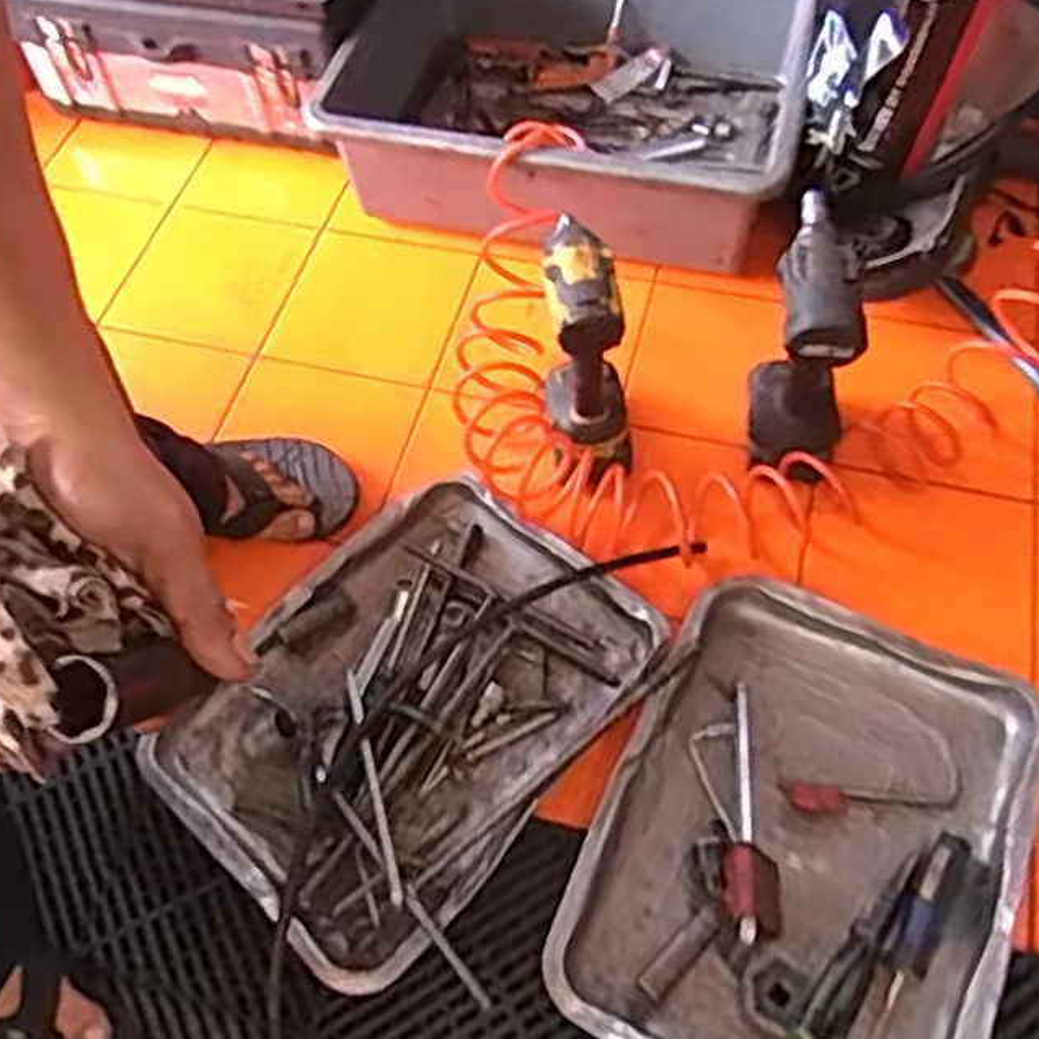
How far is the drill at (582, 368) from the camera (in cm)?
97.4
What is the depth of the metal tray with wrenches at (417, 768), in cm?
92.9
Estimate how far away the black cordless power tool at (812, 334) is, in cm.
96.0
